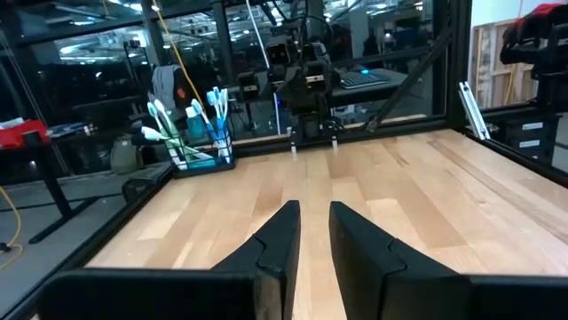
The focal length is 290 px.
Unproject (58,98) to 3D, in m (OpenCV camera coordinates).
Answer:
(-2.905, -0.820, 3.608)

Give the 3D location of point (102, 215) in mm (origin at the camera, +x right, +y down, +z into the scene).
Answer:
(-1638, 468, 2530)

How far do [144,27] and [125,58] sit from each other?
1.484 feet

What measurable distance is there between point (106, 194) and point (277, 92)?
10.245ft

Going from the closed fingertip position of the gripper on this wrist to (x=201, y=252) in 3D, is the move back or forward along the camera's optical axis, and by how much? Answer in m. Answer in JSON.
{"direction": "forward", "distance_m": 0.298}

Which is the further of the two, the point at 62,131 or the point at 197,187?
the point at 62,131

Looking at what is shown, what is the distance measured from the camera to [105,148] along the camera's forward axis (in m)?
3.668

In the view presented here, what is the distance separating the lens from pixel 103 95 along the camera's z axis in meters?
3.628

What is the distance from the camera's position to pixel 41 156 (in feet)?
7.815

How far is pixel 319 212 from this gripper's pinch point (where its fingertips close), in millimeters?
352

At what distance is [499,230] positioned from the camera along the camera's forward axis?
13.74 inches

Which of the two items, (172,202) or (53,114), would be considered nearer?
(172,202)

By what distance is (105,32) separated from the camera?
340.7cm

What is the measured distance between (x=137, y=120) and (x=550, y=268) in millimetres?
2315

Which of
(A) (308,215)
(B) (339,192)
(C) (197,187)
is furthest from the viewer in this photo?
(C) (197,187)

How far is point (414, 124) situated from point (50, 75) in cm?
439.9

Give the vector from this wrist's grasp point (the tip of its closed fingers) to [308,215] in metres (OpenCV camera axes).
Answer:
(0.024, 0.064, 0.345)

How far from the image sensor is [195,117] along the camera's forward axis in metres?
0.698

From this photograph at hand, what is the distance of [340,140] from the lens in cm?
74.8

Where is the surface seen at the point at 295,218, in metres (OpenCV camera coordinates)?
(0.003, 0.017, 0.088)

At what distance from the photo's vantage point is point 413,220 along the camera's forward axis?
0.395 m

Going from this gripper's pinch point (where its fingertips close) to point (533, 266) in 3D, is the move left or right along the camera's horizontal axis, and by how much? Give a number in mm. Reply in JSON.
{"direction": "right", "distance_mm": 244}

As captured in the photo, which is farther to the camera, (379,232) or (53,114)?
(53,114)

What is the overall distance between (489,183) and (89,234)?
8.718 ft

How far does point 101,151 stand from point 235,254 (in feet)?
14.212

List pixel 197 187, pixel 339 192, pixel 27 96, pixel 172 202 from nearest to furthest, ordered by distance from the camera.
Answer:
pixel 339 192, pixel 172 202, pixel 197 187, pixel 27 96

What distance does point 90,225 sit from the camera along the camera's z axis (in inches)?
93.60
